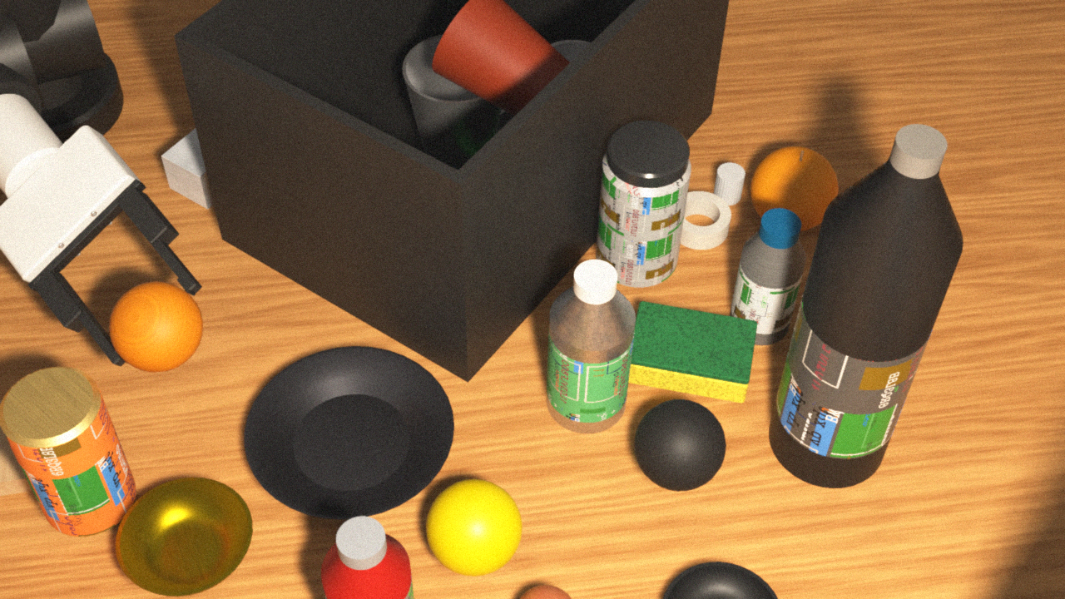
1. Less than 300 centimetres between the lens and the cup at (497, 55)? Yes or no?
Yes
2. What distance separates the spot at (693, 207) from the camera (cm)? Roughly is fine. Don't use digits.
One hundred nineteen centimetres
3. What distance separates the spot at (765, 244) from the camera (cm)? Roughly is fine. Don't use digits.
One hundred three centimetres
4. Between the can at (68, 450) and the bottle at (770, 275), which is nearer the lens?
The can
5. Does the spot at (81, 476) or the spot at (438, 12) sit farther from the camera?
The spot at (438, 12)
